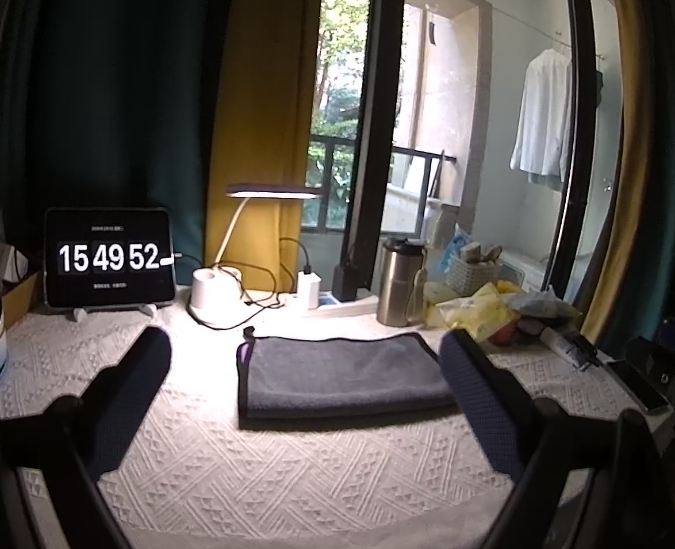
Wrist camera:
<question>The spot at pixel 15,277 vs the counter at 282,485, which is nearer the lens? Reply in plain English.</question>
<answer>The nearer one is the counter at 282,485.</answer>
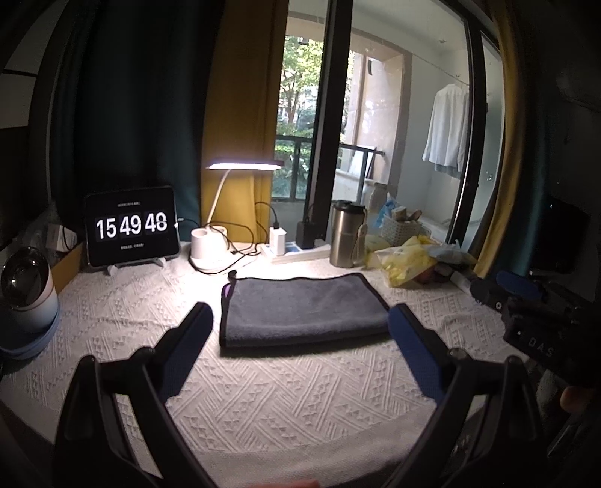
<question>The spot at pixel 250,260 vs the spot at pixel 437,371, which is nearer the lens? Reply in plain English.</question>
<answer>The nearer one is the spot at pixel 437,371.</answer>
